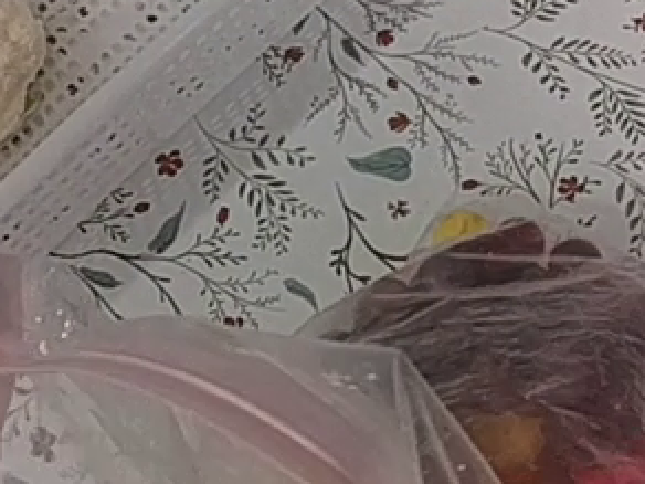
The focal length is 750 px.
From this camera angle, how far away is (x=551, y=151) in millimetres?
369

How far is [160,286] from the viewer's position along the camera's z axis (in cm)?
39.0

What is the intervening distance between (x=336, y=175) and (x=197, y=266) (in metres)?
0.086

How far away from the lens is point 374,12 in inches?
16.56

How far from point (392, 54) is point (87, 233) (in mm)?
198

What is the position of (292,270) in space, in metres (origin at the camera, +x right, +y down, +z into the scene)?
(-0.015, 0.014, 0.377)

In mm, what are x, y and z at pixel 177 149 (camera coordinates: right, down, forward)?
(-82, -51, 417)

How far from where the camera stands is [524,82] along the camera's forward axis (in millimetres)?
384

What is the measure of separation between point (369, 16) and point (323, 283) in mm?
160

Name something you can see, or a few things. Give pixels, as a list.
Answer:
- bag (197, 467)
- pink strip (235, 407)

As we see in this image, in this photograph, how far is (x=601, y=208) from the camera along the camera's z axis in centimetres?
35.2

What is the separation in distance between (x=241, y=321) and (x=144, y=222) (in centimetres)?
8.2

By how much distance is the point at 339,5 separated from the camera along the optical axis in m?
0.427

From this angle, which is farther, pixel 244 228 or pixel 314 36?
pixel 314 36

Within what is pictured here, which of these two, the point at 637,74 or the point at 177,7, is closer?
the point at 637,74

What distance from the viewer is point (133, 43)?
44.8cm

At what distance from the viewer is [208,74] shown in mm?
378

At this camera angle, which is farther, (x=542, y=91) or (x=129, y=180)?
(x=129, y=180)
